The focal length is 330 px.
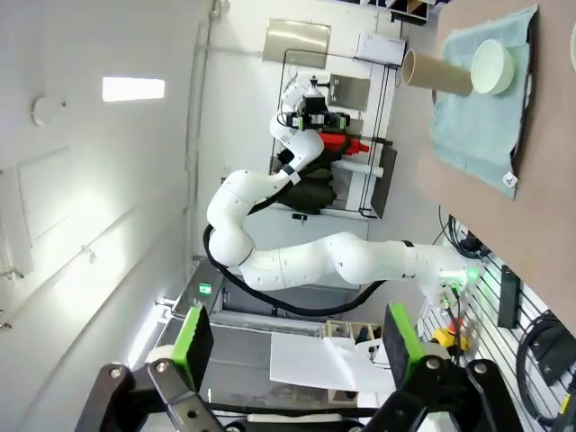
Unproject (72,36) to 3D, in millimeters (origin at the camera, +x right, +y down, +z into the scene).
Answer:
(-1242, -1055, 1325)

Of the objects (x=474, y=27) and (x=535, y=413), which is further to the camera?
(x=474, y=27)

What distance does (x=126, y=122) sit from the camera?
89.93 inches

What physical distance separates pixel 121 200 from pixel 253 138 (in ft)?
8.153

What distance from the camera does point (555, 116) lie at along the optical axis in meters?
0.372

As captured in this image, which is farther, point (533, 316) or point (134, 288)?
point (134, 288)

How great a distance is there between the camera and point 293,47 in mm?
4088

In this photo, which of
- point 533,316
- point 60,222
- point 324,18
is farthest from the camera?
point 324,18

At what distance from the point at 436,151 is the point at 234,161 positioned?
4080 millimetres

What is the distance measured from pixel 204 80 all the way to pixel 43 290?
3.669m

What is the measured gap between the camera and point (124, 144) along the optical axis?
2328 millimetres

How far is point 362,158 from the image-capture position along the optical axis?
473.8cm

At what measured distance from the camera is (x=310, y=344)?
3.960 ft

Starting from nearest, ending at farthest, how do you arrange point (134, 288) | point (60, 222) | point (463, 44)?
point (463, 44)
point (60, 222)
point (134, 288)

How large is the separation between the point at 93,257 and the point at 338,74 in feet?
12.418

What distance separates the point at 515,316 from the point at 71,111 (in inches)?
87.00

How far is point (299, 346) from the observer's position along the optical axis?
3.860ft

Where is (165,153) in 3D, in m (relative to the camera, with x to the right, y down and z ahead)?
(-1.377, -0.755, 3.302)

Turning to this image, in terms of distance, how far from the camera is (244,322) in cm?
459.6

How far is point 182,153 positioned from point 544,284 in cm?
402.8

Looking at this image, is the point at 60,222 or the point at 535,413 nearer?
the point at 535,413

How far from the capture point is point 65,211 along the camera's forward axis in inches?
64.57

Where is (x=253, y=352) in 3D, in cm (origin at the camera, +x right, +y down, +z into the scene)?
(-50.1, 165.4, 395.0)
